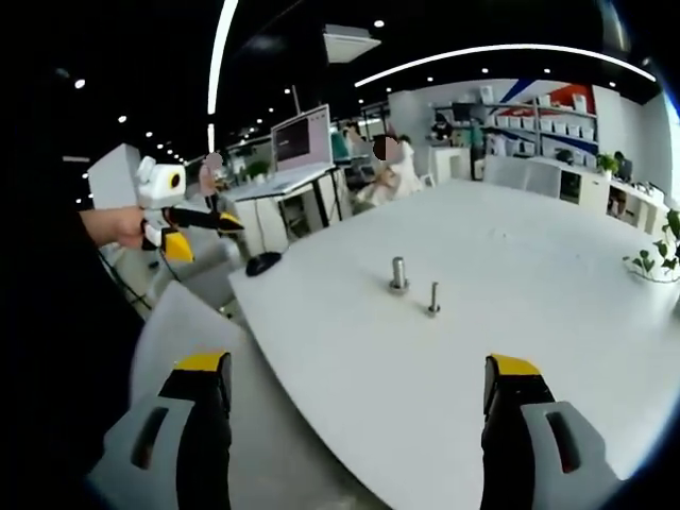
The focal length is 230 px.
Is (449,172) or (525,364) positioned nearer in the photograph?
(525,364)

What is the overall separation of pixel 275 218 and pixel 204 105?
4605 millimetres

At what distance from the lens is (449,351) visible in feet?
0.855

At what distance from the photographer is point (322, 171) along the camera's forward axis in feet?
2.385

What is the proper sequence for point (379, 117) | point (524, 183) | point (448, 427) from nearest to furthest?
point (448, 427), point (524, 183), point (379, 117)

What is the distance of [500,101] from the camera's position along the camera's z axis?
10.640ft

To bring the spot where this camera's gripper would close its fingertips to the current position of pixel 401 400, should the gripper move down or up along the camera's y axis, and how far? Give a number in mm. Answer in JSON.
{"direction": "down", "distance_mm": 98}

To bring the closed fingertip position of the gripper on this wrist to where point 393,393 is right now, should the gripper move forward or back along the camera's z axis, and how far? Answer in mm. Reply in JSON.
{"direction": "forward", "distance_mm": 101}

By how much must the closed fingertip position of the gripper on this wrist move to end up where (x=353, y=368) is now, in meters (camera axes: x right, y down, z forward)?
(0.001, 0.079, 0.145)

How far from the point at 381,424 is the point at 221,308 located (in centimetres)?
144.0

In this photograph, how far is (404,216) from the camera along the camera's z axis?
711 mm

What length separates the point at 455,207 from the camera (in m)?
0.713

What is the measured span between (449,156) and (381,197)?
2.091 m

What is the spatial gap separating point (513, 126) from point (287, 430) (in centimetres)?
575.3

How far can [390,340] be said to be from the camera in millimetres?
300

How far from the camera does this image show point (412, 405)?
0.683 ft

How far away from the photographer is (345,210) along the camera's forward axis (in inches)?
97.61

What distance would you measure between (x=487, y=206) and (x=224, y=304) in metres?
1.548

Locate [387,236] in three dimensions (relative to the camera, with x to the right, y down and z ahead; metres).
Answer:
(0.102, -0.065, 0.600)

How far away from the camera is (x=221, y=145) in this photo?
13.814ft

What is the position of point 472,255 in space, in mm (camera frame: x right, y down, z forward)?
(270, -11, 443)

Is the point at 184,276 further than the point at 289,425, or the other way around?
the point at 184,276

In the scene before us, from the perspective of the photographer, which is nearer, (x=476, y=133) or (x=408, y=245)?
(x=408, y=245)

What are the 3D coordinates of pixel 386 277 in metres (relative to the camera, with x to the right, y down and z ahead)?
(0.072, 0.034, 0.435)

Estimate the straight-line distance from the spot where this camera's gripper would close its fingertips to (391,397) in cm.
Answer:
14.5

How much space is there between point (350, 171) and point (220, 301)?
7.421 ft

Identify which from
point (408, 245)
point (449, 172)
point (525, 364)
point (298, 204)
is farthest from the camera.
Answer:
point (449, 172)
